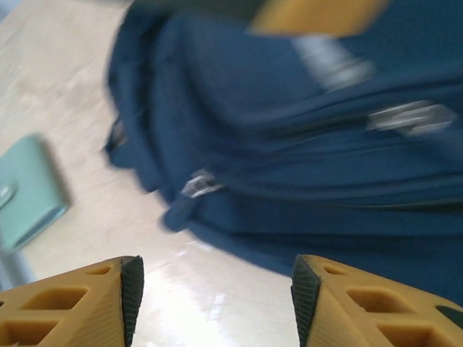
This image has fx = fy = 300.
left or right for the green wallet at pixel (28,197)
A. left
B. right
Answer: A. left
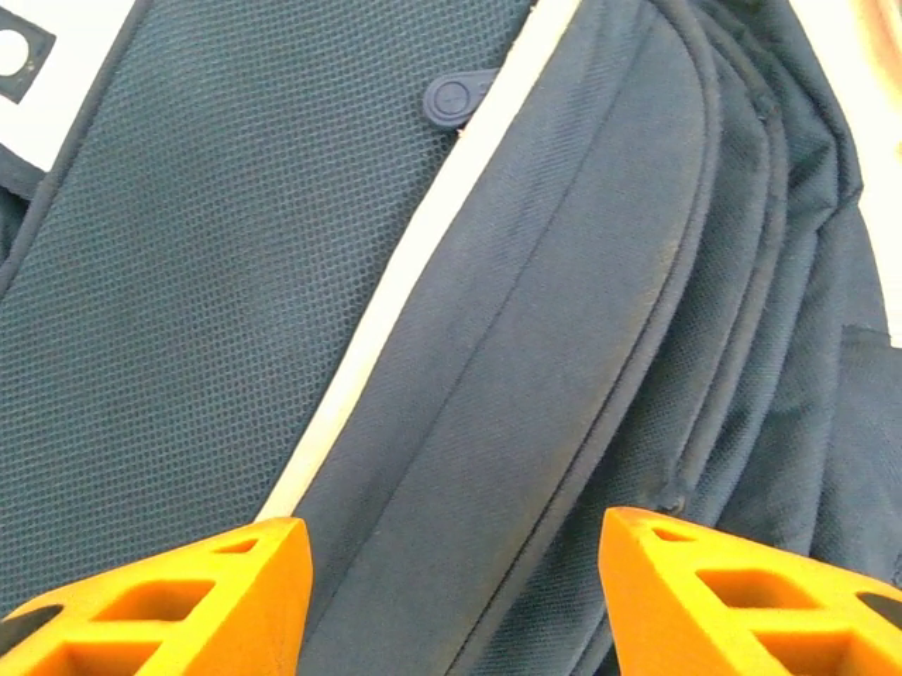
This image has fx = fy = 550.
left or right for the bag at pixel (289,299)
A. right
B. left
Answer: B. left
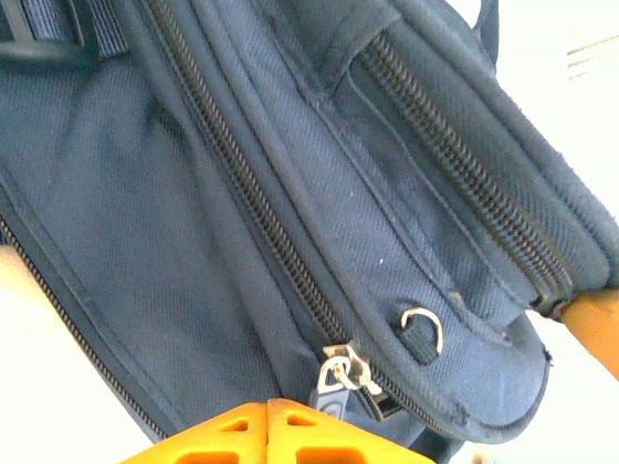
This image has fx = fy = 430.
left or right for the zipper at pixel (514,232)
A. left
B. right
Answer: B. right
